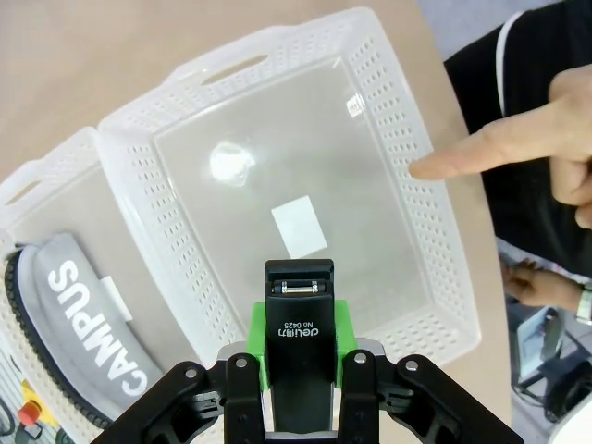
### Which of these two is further from the camera: the point at column 321, row 424, the point at column 245, row 336?
The point at column 245, row 336 is further away.

### What's the distance to the black stapler at column 300, row 347 from the camera position?
Close to 12.0 centimeters.

### What's the distance to the point at column 58, row 300 from the camera position?
About 24.2 centimeters.

### distance from camera to the point at column 249, row 364?
The point at column 249, row 364 sits about 10.4 centimeters away.

### Give me the depth of the point at column 379, row 141.
The point at column 379, row 141 sits about 28.6 centimeters away.

